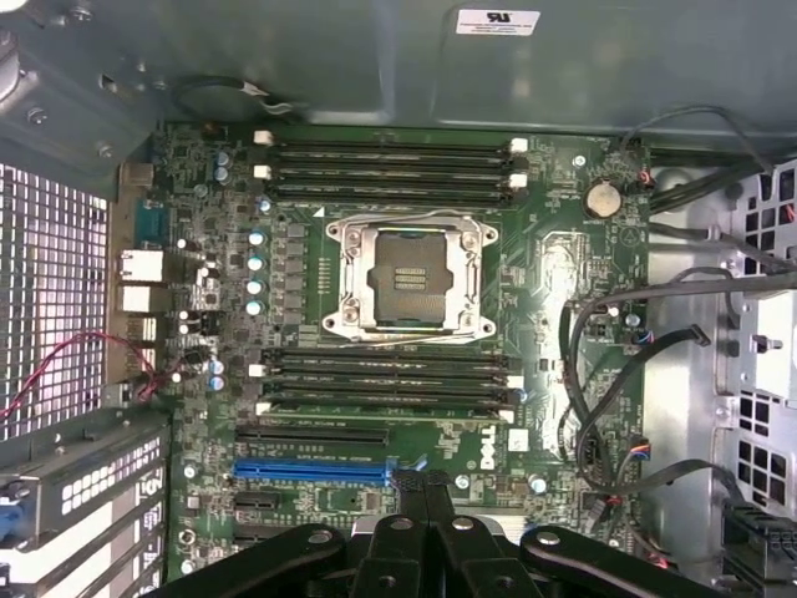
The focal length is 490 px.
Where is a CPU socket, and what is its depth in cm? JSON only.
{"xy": [411, 268], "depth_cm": 29.5}
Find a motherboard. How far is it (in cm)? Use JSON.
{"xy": [369, 283], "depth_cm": 29.4}
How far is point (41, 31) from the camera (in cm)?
17.3
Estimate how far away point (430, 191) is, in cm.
29.6
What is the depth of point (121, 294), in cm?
27.1
